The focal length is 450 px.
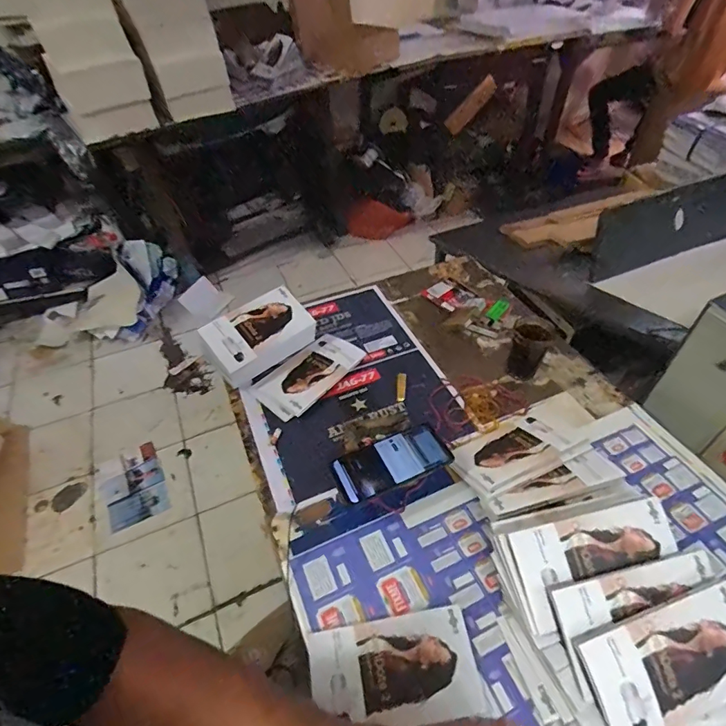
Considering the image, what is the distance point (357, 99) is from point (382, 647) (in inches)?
90.59

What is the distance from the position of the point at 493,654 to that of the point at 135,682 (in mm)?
360

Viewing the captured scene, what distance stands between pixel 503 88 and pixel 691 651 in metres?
2.58

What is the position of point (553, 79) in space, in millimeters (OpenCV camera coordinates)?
(988, -1469, 2311)

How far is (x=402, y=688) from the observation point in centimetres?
47.3

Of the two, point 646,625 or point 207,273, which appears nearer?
point 646,625

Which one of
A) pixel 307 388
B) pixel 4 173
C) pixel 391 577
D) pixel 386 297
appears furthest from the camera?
pixel 4 173

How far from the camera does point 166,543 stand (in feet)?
4.47

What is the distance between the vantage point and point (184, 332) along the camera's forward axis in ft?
6.47

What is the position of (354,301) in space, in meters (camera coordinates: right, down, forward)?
(-0.018, -0.127, 0.912)

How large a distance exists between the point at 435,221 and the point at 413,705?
93.86 inches

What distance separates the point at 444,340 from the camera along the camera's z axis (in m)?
0.83

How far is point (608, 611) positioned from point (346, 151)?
2.47 m

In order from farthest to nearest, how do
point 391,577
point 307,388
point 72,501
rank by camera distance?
point 72,501, point 307,388, point 391,577

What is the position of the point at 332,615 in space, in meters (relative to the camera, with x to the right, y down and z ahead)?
(-0.036, 0.299, 0.528)

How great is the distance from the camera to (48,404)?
1.80 meters

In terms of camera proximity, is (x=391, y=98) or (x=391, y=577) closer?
(x=391, y=577)

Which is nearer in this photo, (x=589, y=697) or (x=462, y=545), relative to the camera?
(x=589, y=697)

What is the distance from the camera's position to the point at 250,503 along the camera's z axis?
1.41 m

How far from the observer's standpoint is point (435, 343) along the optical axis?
83.2 centimetres

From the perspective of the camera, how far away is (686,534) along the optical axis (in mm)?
575

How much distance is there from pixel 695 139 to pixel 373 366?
5.201 feet

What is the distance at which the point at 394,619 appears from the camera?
517 millimetres
